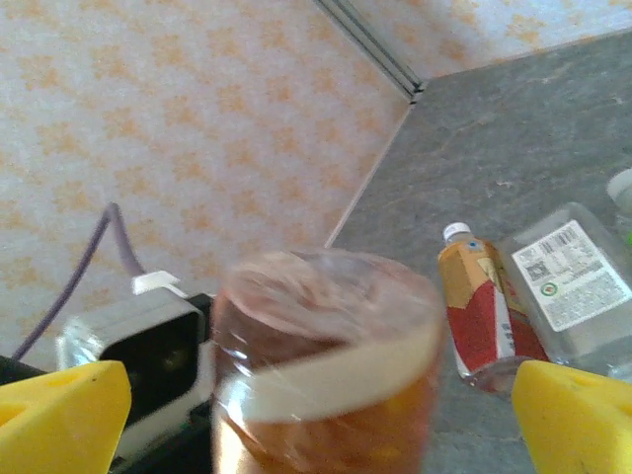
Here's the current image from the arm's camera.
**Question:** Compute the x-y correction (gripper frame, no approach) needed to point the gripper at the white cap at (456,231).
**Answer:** right 0.155 meters, down 0.117 meters

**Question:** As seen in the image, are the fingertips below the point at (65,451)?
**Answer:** no

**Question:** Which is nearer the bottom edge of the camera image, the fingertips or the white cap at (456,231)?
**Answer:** the fingertips

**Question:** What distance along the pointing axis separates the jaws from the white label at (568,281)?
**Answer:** 0.195 meters

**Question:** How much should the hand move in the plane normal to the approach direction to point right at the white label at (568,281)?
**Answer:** right 0.202 meters, down 0.099 meters

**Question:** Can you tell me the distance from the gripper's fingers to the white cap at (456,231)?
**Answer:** 0.379 meters

